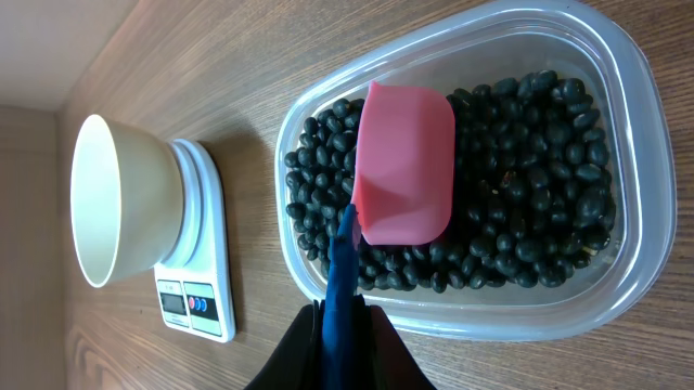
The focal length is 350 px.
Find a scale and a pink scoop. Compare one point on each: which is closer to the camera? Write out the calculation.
Scale: pixel (191, 272), depth ~ 37.5 cm
Pink scoop: pixel (406, 141), depth ~ 13.4 cm
Compare the depths: 13.4 < 37.5
Answer: pink scoop
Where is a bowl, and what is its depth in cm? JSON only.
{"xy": [510, 38], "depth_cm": 12.4}
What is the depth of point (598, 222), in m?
0.13
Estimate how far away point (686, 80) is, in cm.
14.1
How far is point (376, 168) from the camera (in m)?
0.13
